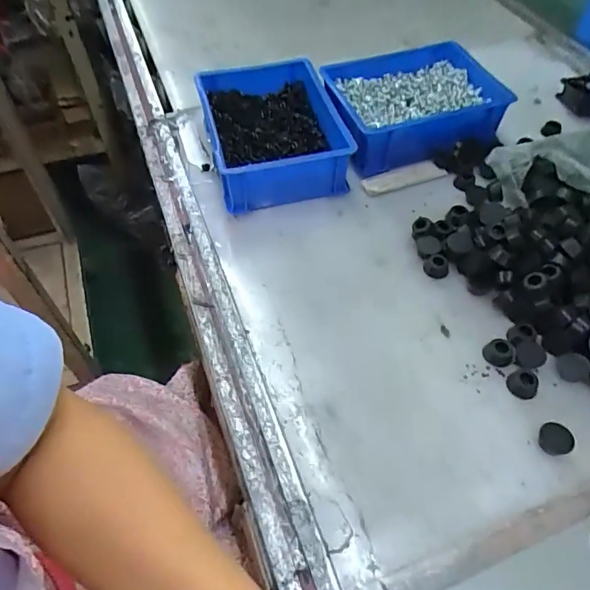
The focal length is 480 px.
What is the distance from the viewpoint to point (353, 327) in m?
0.434

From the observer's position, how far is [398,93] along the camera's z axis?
24.29 inches

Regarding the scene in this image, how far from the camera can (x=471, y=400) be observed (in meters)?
0.400

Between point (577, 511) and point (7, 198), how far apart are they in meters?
1.400

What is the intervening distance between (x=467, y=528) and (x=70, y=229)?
4.035 ft

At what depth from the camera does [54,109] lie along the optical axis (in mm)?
1126

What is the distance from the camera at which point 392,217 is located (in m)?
0.531

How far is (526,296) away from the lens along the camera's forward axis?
1.406 feet

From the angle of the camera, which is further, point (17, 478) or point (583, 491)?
point (583, 491)

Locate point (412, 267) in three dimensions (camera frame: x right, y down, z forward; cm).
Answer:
(12.0, -2.8, 49.1)

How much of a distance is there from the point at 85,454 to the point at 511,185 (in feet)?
1.592

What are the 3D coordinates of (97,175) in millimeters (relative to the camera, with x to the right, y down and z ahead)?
(-530, -321, 1290)

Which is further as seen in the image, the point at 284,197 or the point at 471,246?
the point at 284,197

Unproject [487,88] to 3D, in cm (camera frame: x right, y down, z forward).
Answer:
(23.8, -25.5, 59.4)

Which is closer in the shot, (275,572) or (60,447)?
(60,447)

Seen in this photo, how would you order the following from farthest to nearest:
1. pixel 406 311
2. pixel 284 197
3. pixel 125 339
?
pixel 125 339, pixel 284 197, pixel 406 311

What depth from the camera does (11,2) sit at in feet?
3.996

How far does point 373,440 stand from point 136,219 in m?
1.175

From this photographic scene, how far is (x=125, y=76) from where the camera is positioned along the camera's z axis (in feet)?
2.167

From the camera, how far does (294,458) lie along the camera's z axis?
375 millimetres

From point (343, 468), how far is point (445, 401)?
0.101 metres

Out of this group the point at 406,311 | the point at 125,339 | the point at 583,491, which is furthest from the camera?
the point at 125,339

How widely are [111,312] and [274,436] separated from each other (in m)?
1.062
